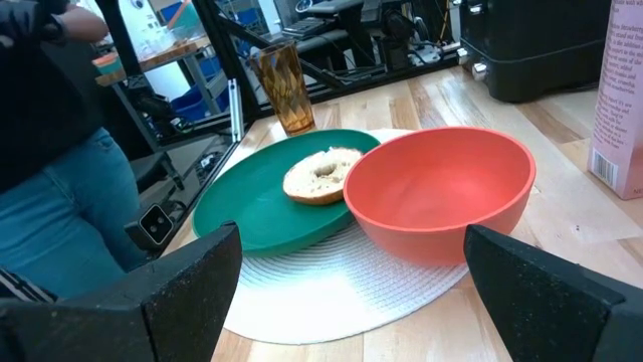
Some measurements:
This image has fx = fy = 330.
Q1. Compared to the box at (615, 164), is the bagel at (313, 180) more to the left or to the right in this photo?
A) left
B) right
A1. A

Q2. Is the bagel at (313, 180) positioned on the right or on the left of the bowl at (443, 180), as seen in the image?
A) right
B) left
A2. B

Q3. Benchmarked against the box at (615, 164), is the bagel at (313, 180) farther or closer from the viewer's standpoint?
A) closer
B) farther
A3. B

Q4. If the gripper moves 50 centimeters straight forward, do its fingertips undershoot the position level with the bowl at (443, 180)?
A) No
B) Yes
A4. A

